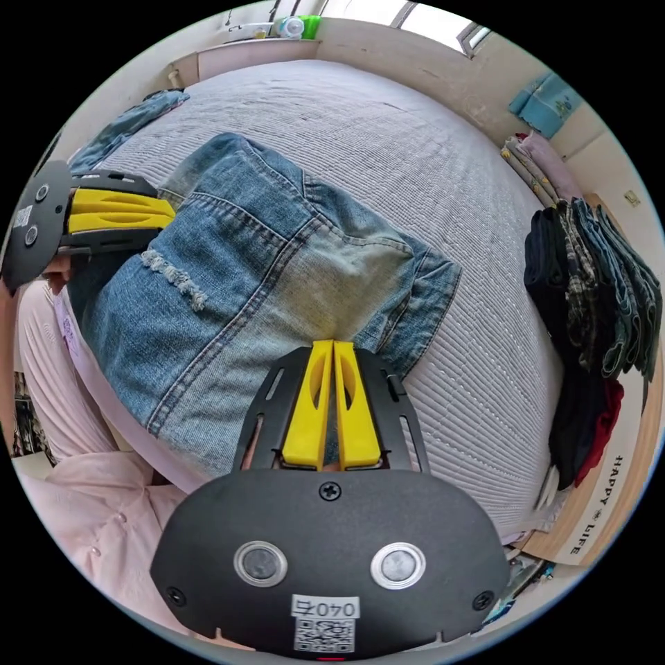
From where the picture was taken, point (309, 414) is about 3in away.
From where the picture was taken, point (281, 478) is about 2in away.
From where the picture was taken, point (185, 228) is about 5in away.
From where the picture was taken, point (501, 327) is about 9in away.
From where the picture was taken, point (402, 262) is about 6in away.
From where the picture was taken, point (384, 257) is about 6in away.
